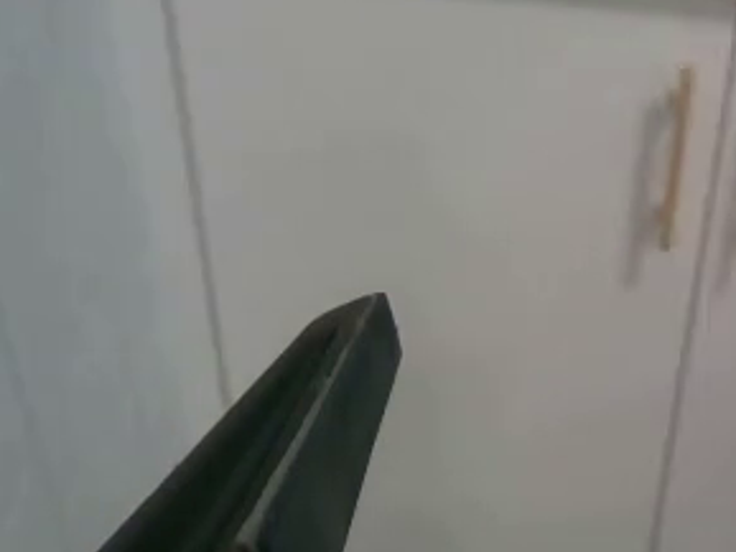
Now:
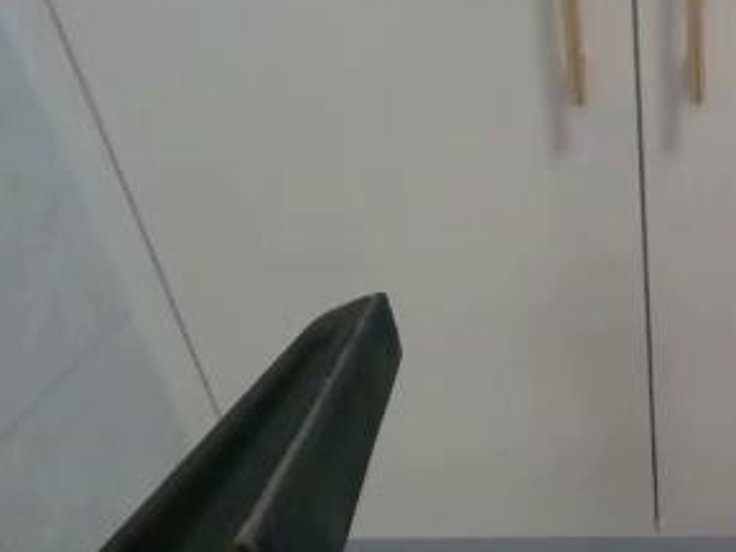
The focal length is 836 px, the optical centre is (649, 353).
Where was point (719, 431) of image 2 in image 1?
[715, 515]
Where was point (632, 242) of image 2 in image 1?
[675, 358]
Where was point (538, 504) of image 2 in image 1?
out of view
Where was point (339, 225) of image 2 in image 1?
[417, 331]
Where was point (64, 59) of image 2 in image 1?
[179, 167]
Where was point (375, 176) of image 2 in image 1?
[462, 292]
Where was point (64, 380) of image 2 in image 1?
[136, 476]
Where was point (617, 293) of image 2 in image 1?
[654, 399]
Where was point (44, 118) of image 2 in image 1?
[142, 218]
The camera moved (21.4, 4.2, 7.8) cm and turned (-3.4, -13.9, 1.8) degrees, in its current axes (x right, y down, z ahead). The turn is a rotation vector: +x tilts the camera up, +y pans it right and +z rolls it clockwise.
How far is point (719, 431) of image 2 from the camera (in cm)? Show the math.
Match in image 1: (715, 515)
Lens distortion: small
With the camera's turn undone = (715, 515) rotated by (3.4, 13.9, -1.8) degrees = (930, 465)
Shift in x = 930 - 719 = 211 px
Pixels from centre = 930 - 649 = 281 px
Depth = (focal length * move right - pixels from centre * move ahead) / shift = (836 * 21.4 - 281 * 7.8) / 211 = (17890.4 - 2191.8) / 211 = 15698.6 / 211 = 74.4 cm
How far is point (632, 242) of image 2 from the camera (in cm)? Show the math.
Match in image 1: (675, 358)
Lens distortion: small
With the camera's turn undone = (675, 358) rotated by (3.4, 13.9, -1.8) degrees = (883, 303)
Shift in x = 883 - 632 = 251 px
Pixels from centre = 883 - 649 = 234 px
Depth = (focal length * move right - pixels from centre * move ahead) / shift = (836 * 21.4 - 234 * 7.8) / 251 = (17890.4 - 1825.2) / 251 = 16065.2 / 251 = 64.0 cm
